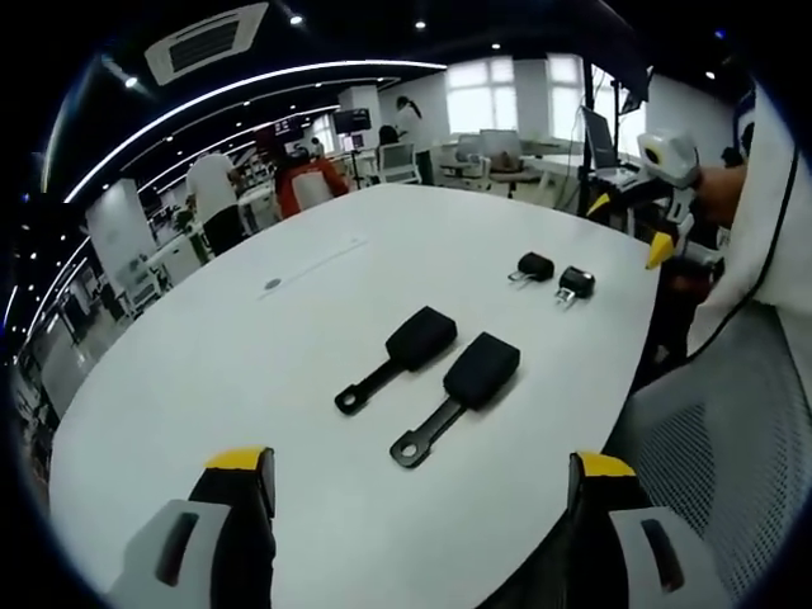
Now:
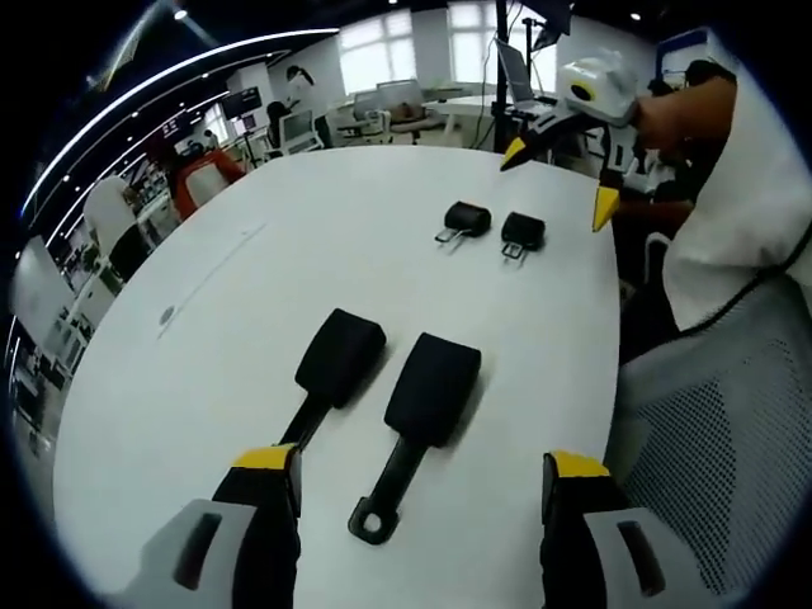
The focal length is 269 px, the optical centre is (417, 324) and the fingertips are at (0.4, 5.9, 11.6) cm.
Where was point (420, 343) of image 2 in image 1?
[480, 338]
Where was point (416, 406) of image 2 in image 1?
[466, 378]
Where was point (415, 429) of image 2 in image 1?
[461, 393]
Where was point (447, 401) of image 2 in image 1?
[490, 375]
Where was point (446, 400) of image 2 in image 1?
[490, 374]
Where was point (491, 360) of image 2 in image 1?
[529, 363]
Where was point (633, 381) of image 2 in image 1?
[637, 403]
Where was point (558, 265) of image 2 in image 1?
[599, 312]
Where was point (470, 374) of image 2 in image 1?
[509, 364]
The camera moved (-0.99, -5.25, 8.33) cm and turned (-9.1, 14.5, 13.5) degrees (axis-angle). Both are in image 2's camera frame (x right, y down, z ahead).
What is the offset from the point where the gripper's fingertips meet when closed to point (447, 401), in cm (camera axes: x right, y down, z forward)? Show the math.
In image 1: (490, 375)
Lens distortion: small
Without the rotation = (490, 375) rotated by (9.1, -14.5, -13.5) degrees = (425, 321)
Parallax in y = 321 − 401 = -80 px
Pixels from centre = 321 − 324 = -3 px
Depth = (focal length × move down − pixels from centre × move ahead) / parallax = (269 × (-5.25) − (-3) × 8.33) / (-80) = (-1412.25 − (-24.99)) / (-80) = -1387.26 / (-80) = 17.3 cm
Right of the camera ≈ 2.0 cm
Down from the camera ≈ 5.1 cm
Offset = (right, down, depth) − fingertips = (2.0, 5.1, 17.3) − (0.4, 5.9, 11.6) = (1.6, -0.8, 5.7) cm
Would the fingertips close on that exact spot? no
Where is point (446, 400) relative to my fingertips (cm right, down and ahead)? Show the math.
In image 1: (490, 374)
Lens distortion: small
Without the rotation = (490, 374) rotated by (9.1, -14.5, -13.5) degrees = (424, 320)
Parallax in y = 320 − 400 = -80 px
Pixels from centre = 320 − 324 = -4 px
Depth = (focal length × move down − pixels from centre × move ahead) / parallax = (269 × (-5.25) − (-4) × 8.33) / (-80) = (-1412.25 − (-33.32)) / (-80) = -1378.93 / (-80) = 17.2 cm
Right of the camera ≈ 2.0 cm
Down from the camera ≈ 5.0 cm
Offset = (right, down, depth) − fingertips = (2.0, 5.0, 17.2) − (0.4, 5.9, 11.6) = (1.6, -0.9, 5.6) cm
Would the fingertips close on that exact spot? no
